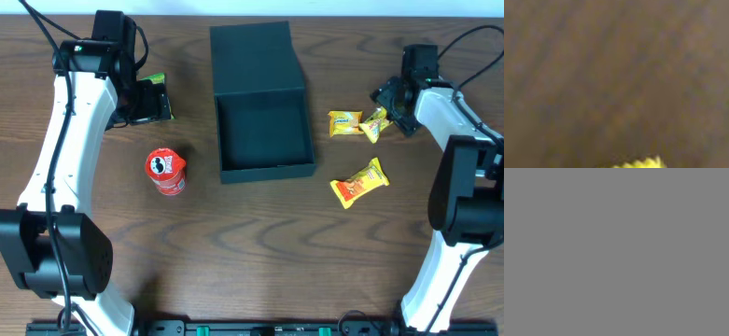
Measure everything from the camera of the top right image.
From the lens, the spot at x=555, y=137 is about 4.0 inches away.
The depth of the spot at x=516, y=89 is 4.1 inches.
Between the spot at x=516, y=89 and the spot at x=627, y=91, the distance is 1.3 inches.
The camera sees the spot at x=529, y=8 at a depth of 4.0 inches.
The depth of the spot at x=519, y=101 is 4.1 inches.
